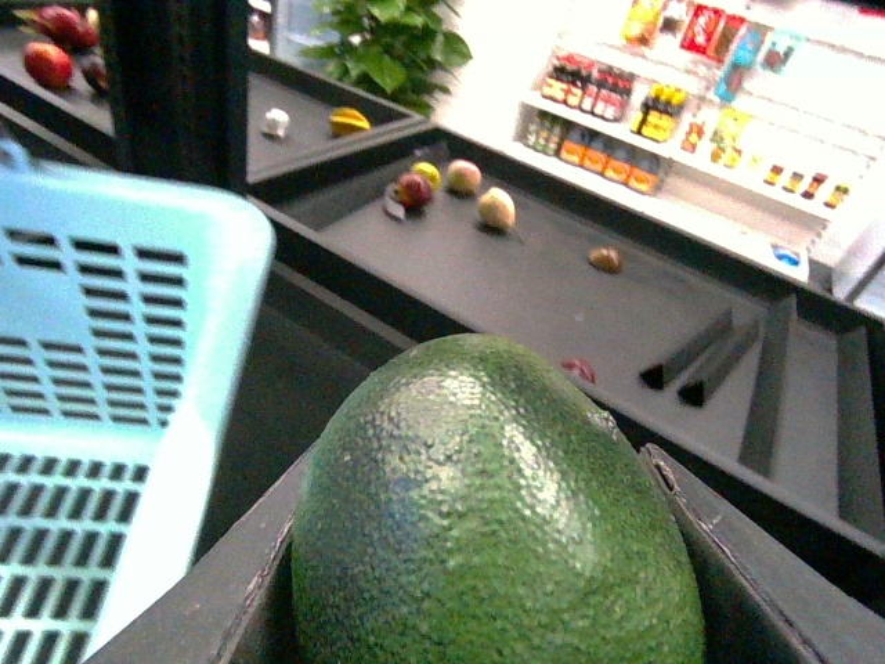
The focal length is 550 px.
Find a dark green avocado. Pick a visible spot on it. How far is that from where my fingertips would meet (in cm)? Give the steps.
Where the fingertips would meet: at (485, 462), depth ≈ 10.0 cm
Dark green avocado: at (484, 484), depth ≈ 6.3 cm
Forward = object depth - fingertip depth = 6.3 - 10.0 = -3.7 cm
Right of the fingertips ≈ -0.3 cm
Down from the fingertips ≈ -0.6 cm
Straight-line distance = sqrt(forward^2 + right^2 + down^2) = sqrt((-3.7)^2 + (-0.3)^2 + (-0.6)^2) = 3.8 cm
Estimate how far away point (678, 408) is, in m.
0.892
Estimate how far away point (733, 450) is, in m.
0.846
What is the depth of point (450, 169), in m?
1.385
